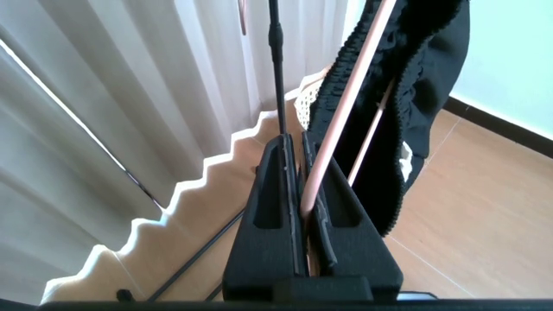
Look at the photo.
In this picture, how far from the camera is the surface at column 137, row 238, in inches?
50.6 in

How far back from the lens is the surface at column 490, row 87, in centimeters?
136.1 cm

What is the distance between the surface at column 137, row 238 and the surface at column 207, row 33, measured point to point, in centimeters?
94.2 cm

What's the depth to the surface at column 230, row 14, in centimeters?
104.1 cm

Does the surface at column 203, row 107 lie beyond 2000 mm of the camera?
No

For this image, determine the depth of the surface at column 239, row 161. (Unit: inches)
58.7 in

